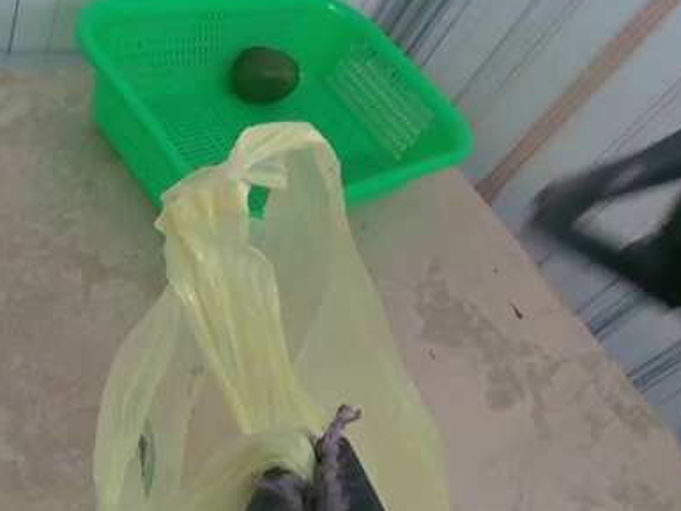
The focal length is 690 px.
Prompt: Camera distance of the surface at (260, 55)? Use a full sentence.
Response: The camera sees the surface at (260, 55) at a depth of 71.2 cm.

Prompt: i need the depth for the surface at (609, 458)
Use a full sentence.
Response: The camera depth at the surface at (609, 458) is 68.3 cm.

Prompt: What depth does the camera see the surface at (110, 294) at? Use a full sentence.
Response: In camera coordinates, the surface at (110, 294) has a depth of 51.6 cm.

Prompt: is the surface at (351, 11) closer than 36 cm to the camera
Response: No.

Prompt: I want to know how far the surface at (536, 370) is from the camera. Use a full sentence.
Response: The z-distance from the camera to the surface at (536, 370) is 71.3 cm.

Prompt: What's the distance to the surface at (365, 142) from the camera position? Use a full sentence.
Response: The surface at (365, 142) sits 79.9 cm from the camera.

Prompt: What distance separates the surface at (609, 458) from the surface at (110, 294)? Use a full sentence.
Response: Measured in 3D, the distance from the surface at (609, 458) to the surface at (110, 294) is 49.3 cm.

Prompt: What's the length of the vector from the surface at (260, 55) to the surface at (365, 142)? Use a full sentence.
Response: distance from the surface at (260, 55) to the surface at (365, 142) is roughly 16.2 cm

